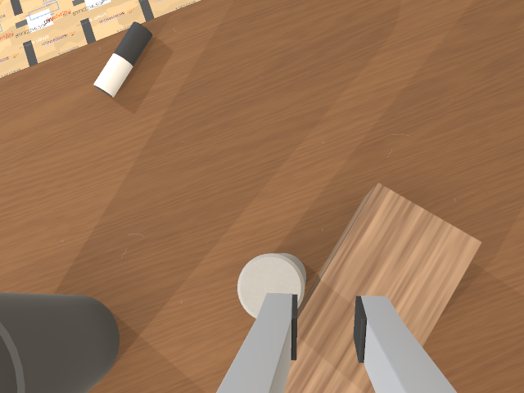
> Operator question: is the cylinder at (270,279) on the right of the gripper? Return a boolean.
false
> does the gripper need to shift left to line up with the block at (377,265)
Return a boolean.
false
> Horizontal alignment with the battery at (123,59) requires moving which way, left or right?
left
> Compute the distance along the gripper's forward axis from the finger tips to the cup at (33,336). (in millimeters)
17 millimeters
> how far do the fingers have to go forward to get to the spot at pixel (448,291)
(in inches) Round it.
2 inches
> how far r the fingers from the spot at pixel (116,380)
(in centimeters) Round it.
18 centimeters
